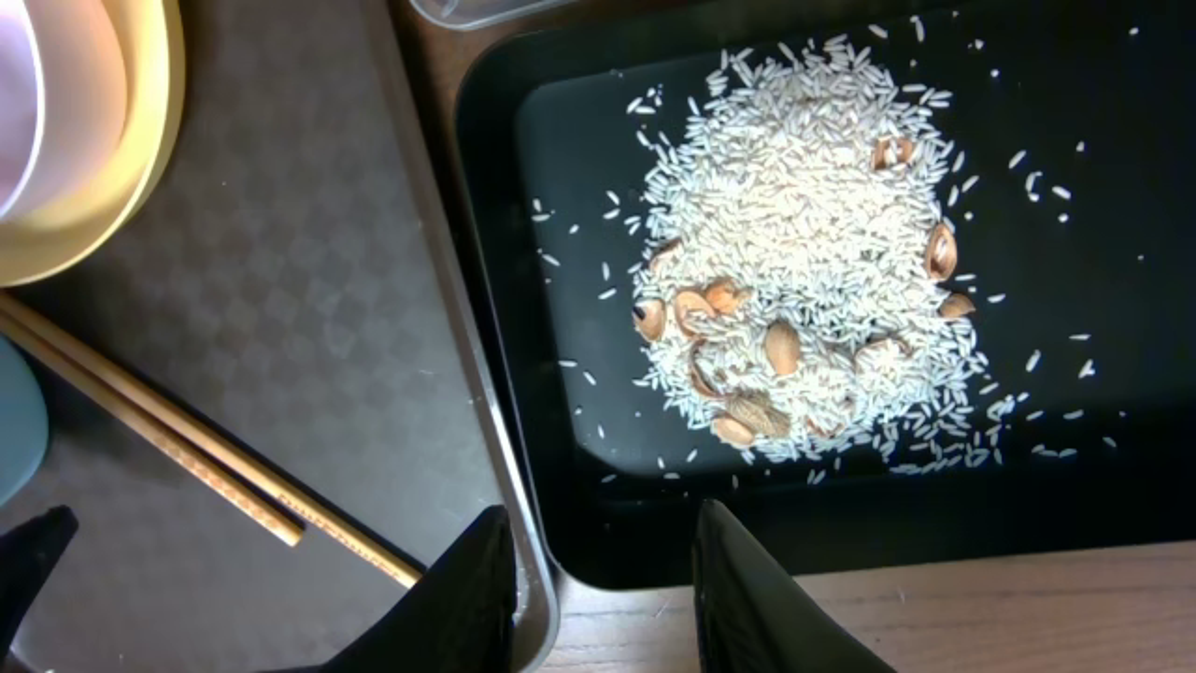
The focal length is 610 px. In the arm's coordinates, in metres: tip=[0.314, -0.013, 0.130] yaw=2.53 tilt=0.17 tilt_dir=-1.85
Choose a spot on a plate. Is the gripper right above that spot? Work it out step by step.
Plate: at (51, 236)
Where the gripper would land: (615, 328)
Error right in the image ≈ -0.219 m
Error up in the image ≈ 0.033 m
Image right, in the arm's axes = (cos(yaw), sin(yaw)) = (cos(2.53), sin(2.53)) = (-0.819, 0.574)
Image up, in the arm's axes = (-sin(yaw), cos(yaw)) = (-0.574, -0.819)
Move = error right × image right + error up × image up = -0.219 × (-0.819, 0.574) + 0.033 × (-0.574, -0.819) = (0.160, -0.153) m
Goal = tip + move = (0.314, -0.013) + (0.160, -0.153) = (0.474, -0.166) m
Distance to move = √(0.160² + (-0.153)²) = 0.221 m
Lined up (within 0.02 m)? 0.221 ≥ 0.02, so no
